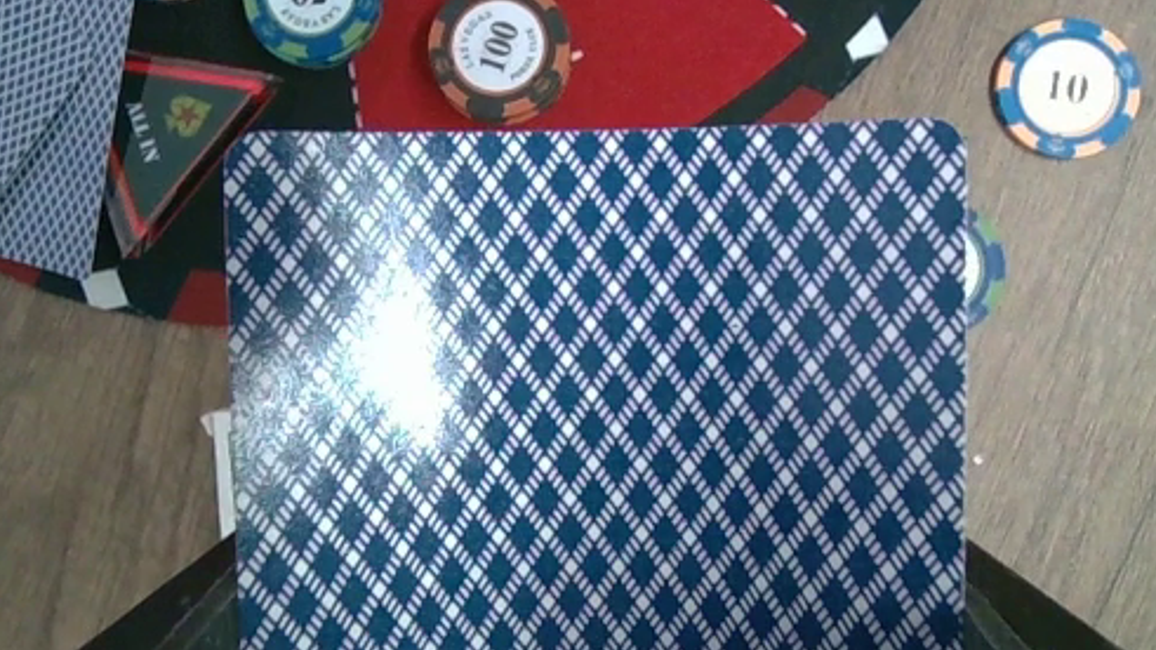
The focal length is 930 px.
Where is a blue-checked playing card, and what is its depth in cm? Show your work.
Location: (601, 403)
Edges: (236, 453), (961, 453)
Apparent span = 961 - 236 = 725 px
True span: about 5.7 cm
Depth = focal length * true span / apparent span = 930 * 5.7 / 725 = 7.3 cm
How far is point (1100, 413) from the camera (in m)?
0.260
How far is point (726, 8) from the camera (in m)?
0.268
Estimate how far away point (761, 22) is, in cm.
26.7
